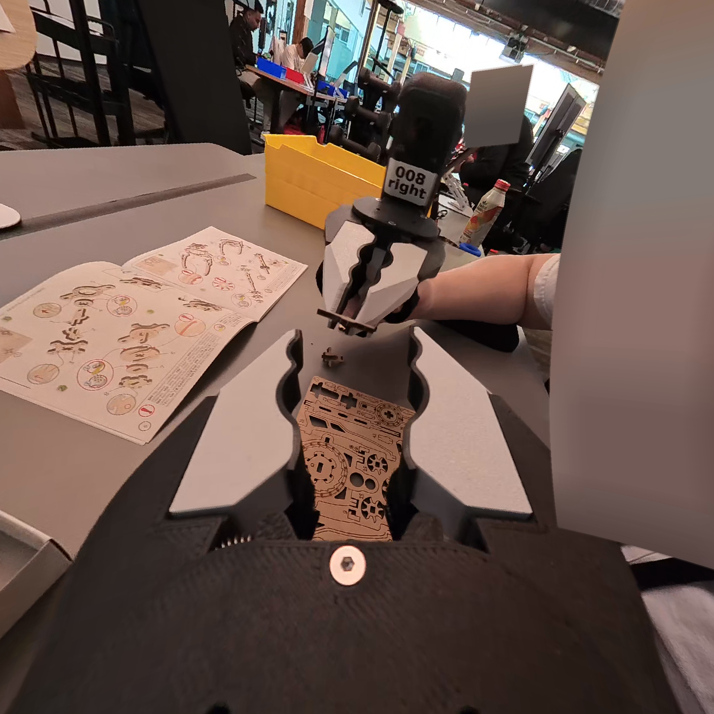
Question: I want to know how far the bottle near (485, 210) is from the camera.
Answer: approx. 33.1 in

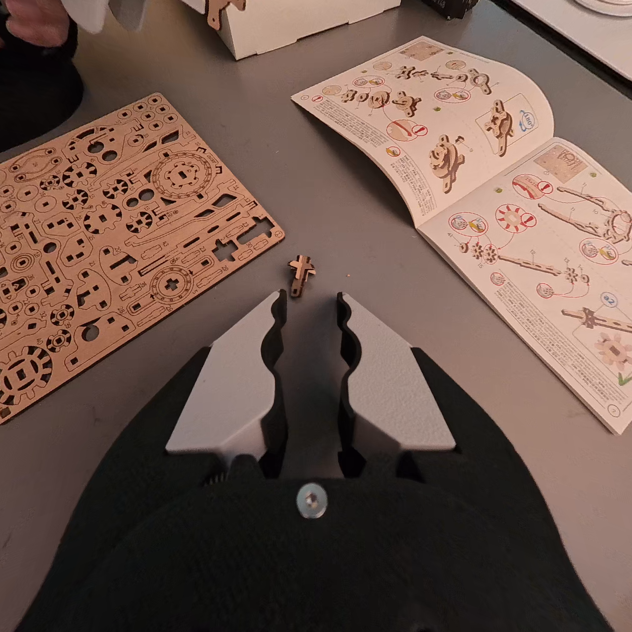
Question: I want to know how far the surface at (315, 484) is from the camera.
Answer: approx. 2.1 in

